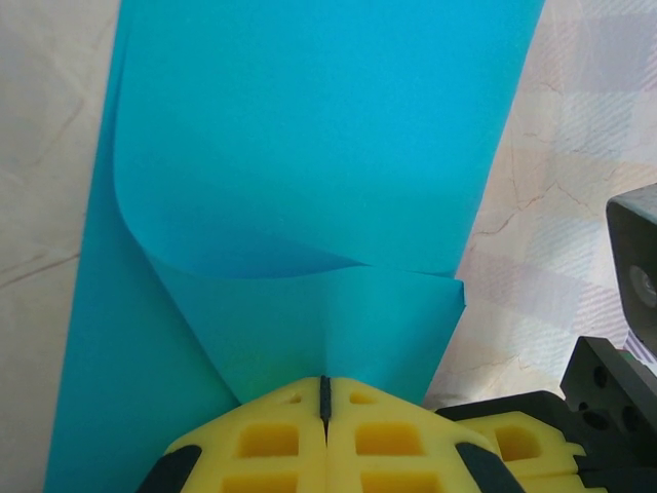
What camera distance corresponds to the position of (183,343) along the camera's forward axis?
0.066 metres

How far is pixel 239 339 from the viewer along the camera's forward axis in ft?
0.242

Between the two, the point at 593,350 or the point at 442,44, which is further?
the point at 593,350

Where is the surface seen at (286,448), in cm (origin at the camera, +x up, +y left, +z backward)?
(-3.6, 0.6, -7.2)

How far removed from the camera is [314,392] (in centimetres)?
8.0

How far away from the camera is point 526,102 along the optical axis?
13.0 cm

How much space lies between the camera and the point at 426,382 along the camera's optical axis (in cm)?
13.2

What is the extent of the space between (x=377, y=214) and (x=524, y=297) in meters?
0.122

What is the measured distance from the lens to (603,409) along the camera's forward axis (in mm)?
113

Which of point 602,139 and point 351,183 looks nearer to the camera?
point 351,183

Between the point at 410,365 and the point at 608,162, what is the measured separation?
0.184 meters

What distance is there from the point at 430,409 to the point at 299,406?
8.4 cm

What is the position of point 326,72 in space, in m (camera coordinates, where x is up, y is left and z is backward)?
(0.031, -0.001, -0.071)

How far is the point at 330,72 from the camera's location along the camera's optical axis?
0.071 metres

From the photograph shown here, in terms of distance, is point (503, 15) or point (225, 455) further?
point (503, 15)

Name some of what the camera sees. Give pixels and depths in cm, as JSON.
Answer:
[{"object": "paper", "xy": [308, 154], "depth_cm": 7.3}]

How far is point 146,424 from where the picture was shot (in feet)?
0.214

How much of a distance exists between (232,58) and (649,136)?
325mm
